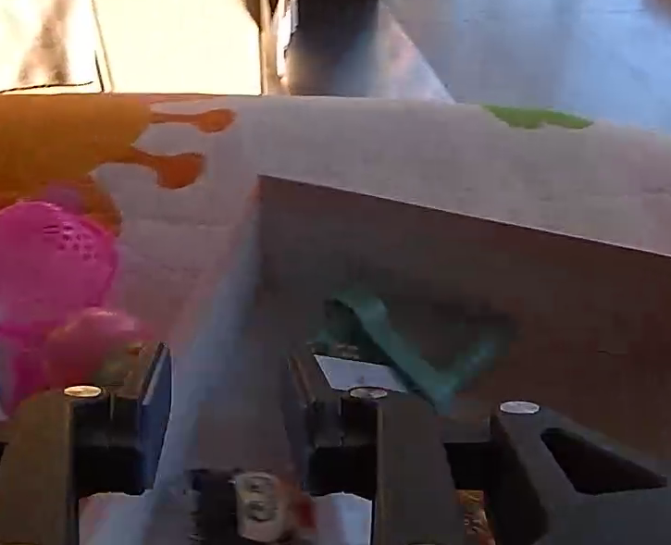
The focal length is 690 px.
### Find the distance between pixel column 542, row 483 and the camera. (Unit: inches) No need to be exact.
3 in

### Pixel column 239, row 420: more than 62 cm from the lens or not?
No

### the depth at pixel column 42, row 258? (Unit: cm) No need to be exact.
29 cm

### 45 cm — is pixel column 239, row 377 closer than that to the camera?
Yes

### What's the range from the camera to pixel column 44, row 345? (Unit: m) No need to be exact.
0.26 m

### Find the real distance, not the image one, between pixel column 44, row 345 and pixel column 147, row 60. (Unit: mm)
696 mm

